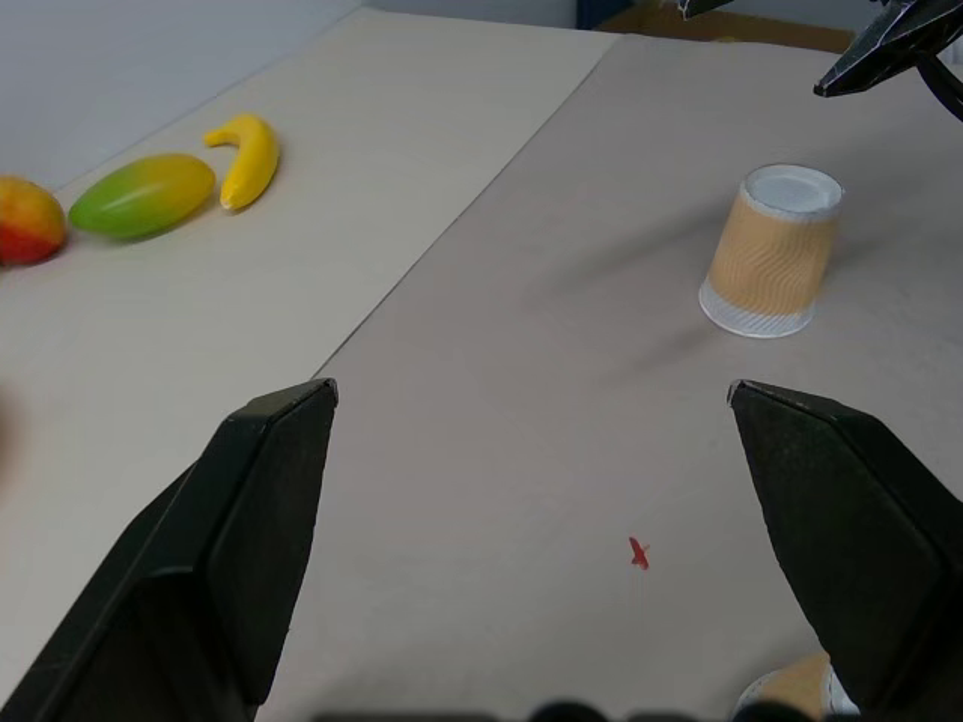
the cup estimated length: 100 mm
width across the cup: 58 mm
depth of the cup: 333 mm
